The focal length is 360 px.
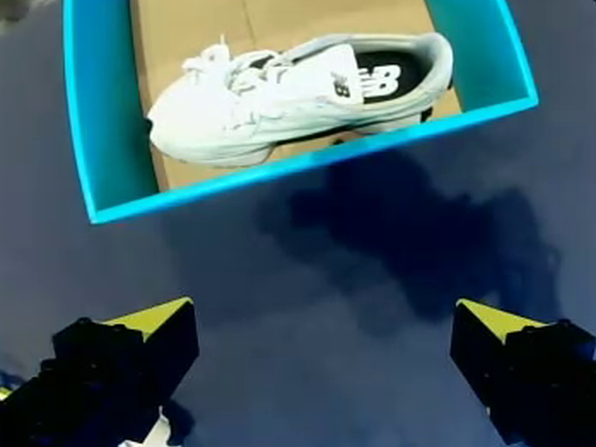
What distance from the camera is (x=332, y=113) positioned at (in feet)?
0.882

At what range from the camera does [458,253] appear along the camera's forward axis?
1.272ft

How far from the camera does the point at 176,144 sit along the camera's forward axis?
0.316m

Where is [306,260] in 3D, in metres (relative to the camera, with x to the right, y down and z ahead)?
(0.009, 0.040, 0.392)

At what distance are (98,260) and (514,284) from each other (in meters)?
0.522

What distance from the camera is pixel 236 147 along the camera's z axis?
1.015 feet

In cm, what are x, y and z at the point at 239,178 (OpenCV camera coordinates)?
(-4.0, -3.1, 24.4)

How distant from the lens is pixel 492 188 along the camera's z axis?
1.237 feet

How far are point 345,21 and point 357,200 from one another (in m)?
0.203

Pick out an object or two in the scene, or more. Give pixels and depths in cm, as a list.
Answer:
- boxed shoe [303, 94]: 26.6 cm

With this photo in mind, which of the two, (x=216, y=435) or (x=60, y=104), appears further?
(x=216, y=435)

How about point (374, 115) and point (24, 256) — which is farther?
point (24, 256)

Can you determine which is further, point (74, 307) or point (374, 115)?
point (74, 307)

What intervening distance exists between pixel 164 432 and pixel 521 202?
524 millimetres

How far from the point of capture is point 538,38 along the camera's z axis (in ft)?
1.148

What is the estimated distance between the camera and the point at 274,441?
1.401 ft

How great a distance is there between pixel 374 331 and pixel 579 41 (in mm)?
494

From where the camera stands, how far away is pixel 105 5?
0.292 meters
